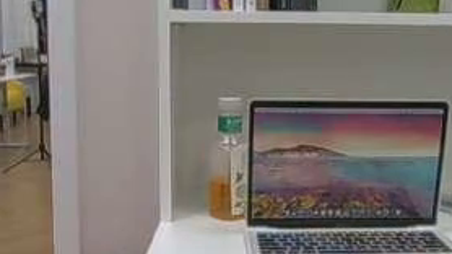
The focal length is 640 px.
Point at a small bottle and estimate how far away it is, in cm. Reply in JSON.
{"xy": [228, 178], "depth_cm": 101.7}
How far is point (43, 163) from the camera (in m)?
4.059
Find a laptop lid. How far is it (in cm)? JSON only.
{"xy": [350, 163], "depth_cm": 93.3}
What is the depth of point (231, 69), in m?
1.216
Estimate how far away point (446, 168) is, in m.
1.238
